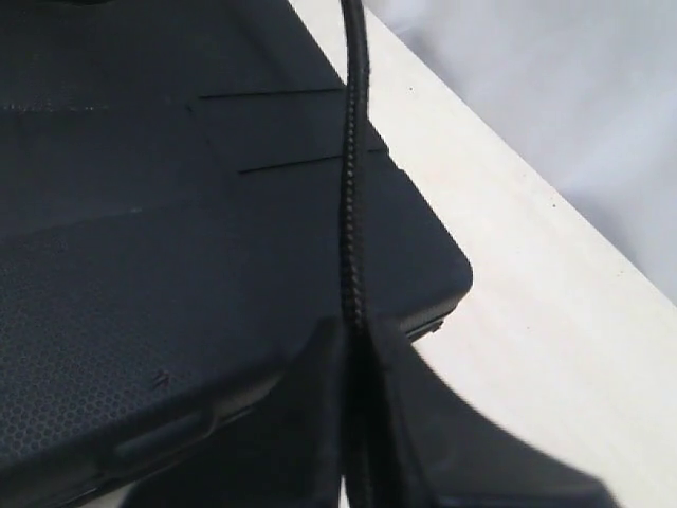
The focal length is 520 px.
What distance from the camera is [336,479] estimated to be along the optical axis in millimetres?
57

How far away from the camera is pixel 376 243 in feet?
0.639

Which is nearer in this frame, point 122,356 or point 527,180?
point 122,356

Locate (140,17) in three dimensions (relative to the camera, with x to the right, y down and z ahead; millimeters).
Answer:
(-81, -88, 215)

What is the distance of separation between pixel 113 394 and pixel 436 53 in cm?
41.0

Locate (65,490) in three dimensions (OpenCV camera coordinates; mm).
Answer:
(-60, 57, 117)

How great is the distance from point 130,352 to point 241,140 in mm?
93

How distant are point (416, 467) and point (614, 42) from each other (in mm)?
387

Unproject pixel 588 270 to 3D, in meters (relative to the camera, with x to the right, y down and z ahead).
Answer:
(0.182, 0.027, 0.380)

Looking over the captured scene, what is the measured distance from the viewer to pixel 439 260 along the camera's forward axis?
0.676 feet

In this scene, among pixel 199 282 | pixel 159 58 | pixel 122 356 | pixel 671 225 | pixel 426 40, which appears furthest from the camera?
pixel 426 40

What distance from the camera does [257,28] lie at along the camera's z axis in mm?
246

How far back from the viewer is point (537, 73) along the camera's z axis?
40.4cm

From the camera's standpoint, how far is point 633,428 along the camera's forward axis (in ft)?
0.990

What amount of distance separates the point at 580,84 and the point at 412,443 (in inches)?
15.28

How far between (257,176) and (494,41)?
306 millimetres

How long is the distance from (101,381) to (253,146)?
0.335 ft

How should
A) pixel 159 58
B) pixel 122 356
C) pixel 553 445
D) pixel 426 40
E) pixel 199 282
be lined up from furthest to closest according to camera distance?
pixel 426 40 → pixel 553 445 → pixel 159 58 → pixel 199 282 → pixel 122 356

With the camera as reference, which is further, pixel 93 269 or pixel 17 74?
pixel 17 74

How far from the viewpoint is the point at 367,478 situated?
0.374 ft

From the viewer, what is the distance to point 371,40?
0.445m

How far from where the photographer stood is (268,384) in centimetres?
14.8

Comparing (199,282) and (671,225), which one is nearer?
(199,282)
